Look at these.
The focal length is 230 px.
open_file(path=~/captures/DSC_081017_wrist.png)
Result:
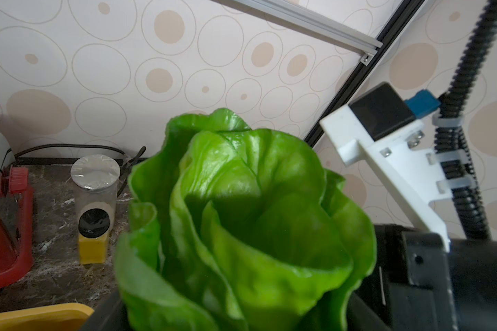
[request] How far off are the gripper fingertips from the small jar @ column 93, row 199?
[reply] The gap between the jaw tips and the small jar @ column 93, row 199 is about 34.8 cm.
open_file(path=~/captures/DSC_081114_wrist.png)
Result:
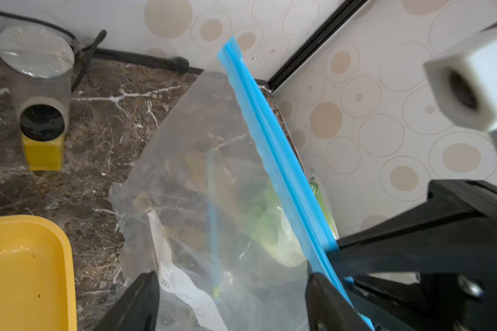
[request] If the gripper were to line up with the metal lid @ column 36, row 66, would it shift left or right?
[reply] The metal lid @ column 36, row 66 is positioned to the gripper's left.
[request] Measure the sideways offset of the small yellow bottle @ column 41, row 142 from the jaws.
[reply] To line the gripper up with the small yellow bottle @ column 41, row 142, it needs to move 23.1 cm to the left.
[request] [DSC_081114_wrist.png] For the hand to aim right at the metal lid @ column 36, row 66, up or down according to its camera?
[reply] From the wrist cam's viewpoint, getting the tool on the metal lid @ column 36, row 66 means going up.
